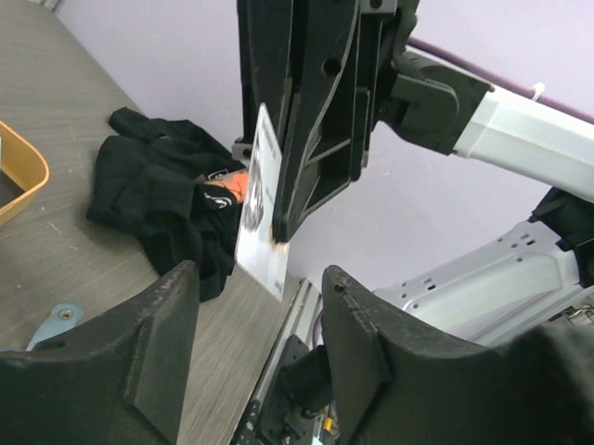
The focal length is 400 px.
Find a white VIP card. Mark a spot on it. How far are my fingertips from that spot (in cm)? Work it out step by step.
Where the fingertips would meet: pixel (259, 273), depth ≈ 14.9 cm
White VIP card: pixel (262, 255), depth ≈ 14.7 cm
Ahead = object depth − fingertip depth = 14.7 − 14.9 = -0.2 cm
Right of the fingertips ≈ 0.1 cm
Down from the fingertips ≈ -0.7 cm
Total distance = √(ahead² + right² + down²) = √((-0.2)² + 0.1² + (-0.7)²) = 0.7 cm
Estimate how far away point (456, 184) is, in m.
0.681
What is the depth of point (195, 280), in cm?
13.5
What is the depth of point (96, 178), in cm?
47.9
